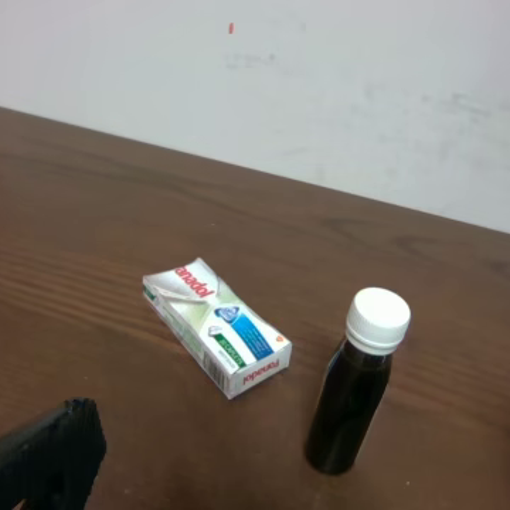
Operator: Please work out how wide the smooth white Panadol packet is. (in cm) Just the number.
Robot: 4.9
